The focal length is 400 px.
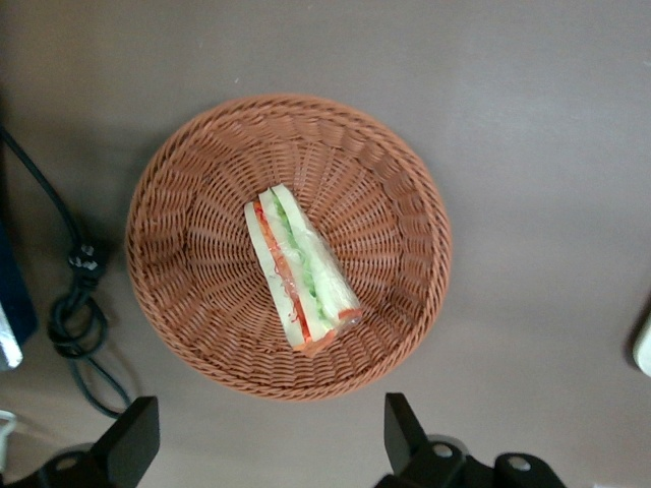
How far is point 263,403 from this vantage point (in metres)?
0.469

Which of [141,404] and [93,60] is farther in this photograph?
[93,60]

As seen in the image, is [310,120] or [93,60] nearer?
[310,120]

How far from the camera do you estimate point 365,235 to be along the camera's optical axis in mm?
386

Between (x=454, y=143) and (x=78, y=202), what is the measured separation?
376 millimetres

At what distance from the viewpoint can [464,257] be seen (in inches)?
16.12

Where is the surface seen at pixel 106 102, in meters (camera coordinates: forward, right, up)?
(0.366, -0.207, 0.137)

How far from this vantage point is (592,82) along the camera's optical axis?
0.356 m

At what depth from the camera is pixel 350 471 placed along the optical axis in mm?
501

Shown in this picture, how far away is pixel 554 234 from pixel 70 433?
611 millimetres

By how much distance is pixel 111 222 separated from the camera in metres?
0.402

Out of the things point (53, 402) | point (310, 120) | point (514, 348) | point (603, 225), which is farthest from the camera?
point (53, 402)

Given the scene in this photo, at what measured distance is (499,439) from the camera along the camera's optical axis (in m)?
0.482

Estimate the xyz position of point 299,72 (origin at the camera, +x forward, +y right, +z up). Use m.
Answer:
(0.357, -0.026, 0.160)

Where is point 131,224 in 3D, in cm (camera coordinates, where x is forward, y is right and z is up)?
(34.5, -17.3, 2.2)

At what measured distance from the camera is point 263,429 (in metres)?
0.482

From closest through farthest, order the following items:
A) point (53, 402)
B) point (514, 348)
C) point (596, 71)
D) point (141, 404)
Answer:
1. point (141, 404)
2. point (596, 71)
3. point (514, 348)
4. point (53, 402)

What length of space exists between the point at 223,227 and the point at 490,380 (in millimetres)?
347

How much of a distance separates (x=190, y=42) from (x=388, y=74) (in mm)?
179

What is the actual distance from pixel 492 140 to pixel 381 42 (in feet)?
0.451

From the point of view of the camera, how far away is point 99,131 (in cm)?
37.5

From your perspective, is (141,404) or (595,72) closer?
(141,404)

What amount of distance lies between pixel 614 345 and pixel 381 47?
1.336ft
